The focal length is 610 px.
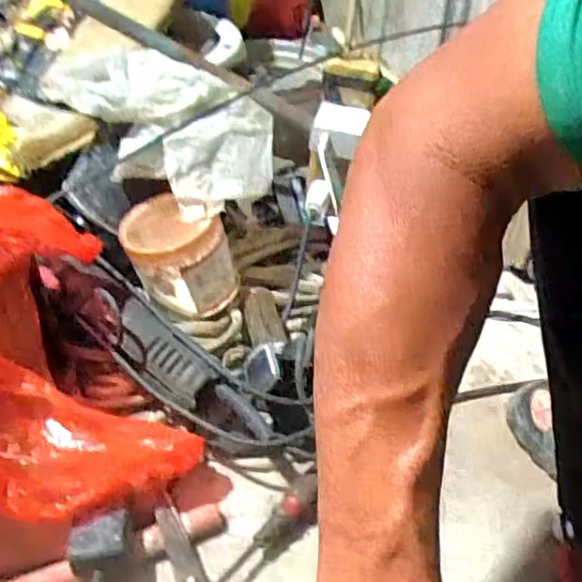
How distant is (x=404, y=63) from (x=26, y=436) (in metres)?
1.005

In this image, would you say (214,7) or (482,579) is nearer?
(482,579)

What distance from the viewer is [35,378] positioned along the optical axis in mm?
465

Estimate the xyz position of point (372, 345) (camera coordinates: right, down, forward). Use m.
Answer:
(0.034, 0.023, 0.258)

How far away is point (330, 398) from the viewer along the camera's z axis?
0.883ft

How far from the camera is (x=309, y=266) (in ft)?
2.363

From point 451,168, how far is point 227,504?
0.384m

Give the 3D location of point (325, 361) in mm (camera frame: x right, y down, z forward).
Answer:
(15, 31, 270)

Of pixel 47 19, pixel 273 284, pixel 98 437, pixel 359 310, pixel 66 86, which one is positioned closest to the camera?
pixel 359 310

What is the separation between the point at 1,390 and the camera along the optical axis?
44.9cm

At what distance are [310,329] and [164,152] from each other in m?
0.242

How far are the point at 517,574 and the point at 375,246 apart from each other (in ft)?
1.214

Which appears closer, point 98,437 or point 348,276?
point 348,276

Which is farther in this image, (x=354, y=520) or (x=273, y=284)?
(x=273, y=284)

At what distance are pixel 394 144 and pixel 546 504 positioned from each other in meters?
0.417

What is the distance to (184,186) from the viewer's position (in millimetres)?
592

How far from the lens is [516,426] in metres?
0.583

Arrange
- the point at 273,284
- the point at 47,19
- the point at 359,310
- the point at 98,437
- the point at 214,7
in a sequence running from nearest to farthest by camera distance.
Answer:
the point at 359,310 → the point at 98,437 → the point at 273,284 → the point at 47,19 → the point at 214,7

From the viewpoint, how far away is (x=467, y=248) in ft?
0.823

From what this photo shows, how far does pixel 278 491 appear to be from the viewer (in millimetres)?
538

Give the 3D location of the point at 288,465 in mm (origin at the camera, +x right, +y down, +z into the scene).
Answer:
(-2, 158, 552)

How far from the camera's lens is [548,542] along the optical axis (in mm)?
507

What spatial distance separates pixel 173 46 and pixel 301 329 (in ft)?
1.121
